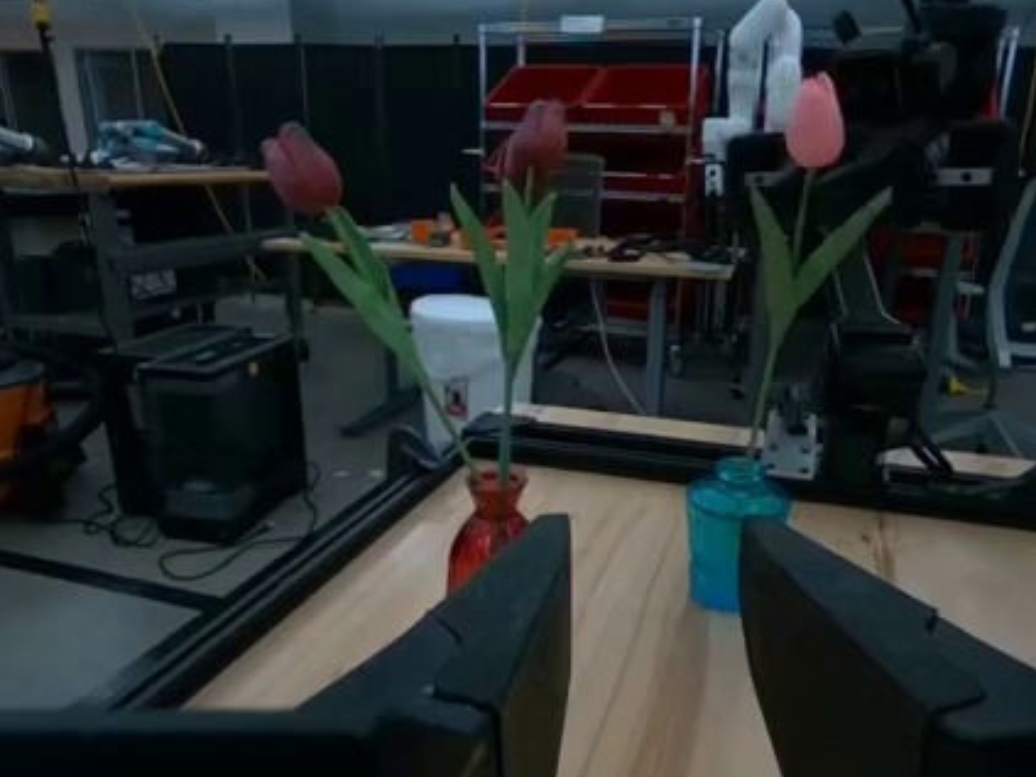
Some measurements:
If a marble started at the leaf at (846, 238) and rolled straight toward the right edge of the photo, would it cross the photo's centre line?
no

Which side of the leaf do I nudge, left or right, so it ends up farther from the middle of the image?
left

